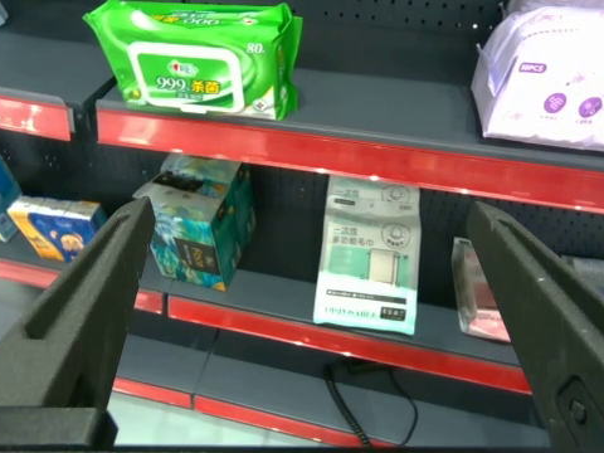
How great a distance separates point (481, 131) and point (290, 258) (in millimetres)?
445

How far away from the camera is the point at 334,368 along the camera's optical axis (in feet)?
3.328

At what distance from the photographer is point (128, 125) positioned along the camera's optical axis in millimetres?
456

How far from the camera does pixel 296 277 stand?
0.775 m

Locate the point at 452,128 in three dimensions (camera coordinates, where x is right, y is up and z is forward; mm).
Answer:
(160, 103, 447)

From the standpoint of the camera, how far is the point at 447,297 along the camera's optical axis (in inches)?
30.40

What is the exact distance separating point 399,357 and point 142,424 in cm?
69.8

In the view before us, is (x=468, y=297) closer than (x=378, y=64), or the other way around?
(x=378, y=64)

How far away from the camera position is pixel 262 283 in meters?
0.757

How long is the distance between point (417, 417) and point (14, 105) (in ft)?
3.189

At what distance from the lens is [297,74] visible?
52.8cm

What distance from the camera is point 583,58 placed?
0.375 meters

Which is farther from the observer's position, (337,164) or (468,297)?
(468,297)

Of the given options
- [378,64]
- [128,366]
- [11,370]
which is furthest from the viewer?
[128,366]

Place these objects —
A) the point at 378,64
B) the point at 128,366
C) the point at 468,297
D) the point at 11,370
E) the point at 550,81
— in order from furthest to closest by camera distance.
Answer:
the point at 128,366 > the point at 468,297 > the point at 378,64 > the point at 550,81 > the point at 11,370

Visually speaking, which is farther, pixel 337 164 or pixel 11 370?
pixel 337 164

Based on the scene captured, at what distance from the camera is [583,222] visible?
2.582 ft

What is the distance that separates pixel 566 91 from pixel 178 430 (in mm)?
1042

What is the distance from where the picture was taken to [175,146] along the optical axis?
18.08 inches

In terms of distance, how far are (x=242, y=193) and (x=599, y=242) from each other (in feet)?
2.260

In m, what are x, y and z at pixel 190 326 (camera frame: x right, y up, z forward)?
(-0.285, -0.257, 1.032)

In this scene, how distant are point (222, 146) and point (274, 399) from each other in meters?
0.693

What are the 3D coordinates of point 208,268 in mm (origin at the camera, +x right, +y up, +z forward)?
(-161, -73, 696)
